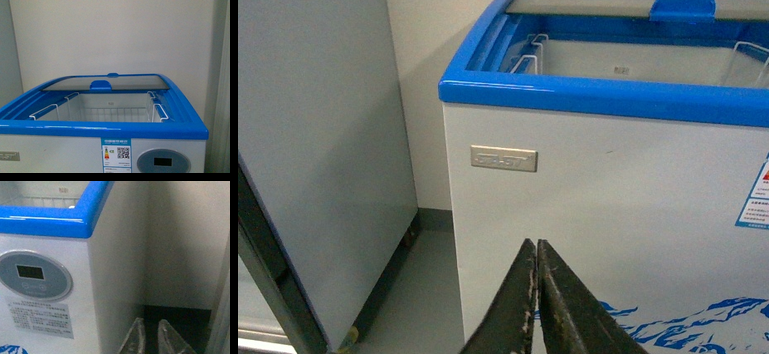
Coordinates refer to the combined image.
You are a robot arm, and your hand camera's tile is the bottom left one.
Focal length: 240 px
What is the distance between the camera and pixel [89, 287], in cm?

34.1

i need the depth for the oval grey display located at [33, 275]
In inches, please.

14.0

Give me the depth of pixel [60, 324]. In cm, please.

39.5

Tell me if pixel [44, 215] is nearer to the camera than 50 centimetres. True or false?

True.

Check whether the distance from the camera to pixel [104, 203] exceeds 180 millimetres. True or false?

True.

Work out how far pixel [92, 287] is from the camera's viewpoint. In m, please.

0.342

